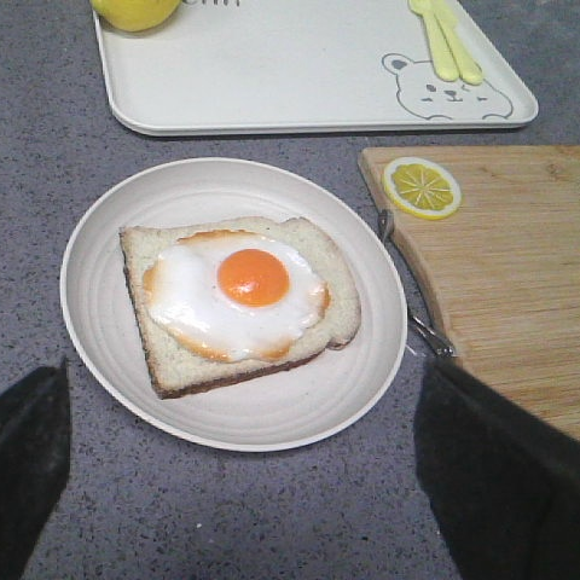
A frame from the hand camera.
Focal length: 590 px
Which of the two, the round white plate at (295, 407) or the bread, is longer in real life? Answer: The round white plate.
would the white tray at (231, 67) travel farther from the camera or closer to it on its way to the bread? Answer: Closer.
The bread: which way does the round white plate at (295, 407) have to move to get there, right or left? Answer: Left.
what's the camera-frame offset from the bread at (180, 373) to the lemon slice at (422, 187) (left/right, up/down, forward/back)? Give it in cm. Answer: Right by 16.2 centimeters, up by 11.1 centimeters and forward by 12.4 centimeters.
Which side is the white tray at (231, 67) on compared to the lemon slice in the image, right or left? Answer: Left.
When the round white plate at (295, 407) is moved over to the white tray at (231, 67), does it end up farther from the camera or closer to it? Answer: Farther.
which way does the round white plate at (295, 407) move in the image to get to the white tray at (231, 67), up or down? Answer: Up.
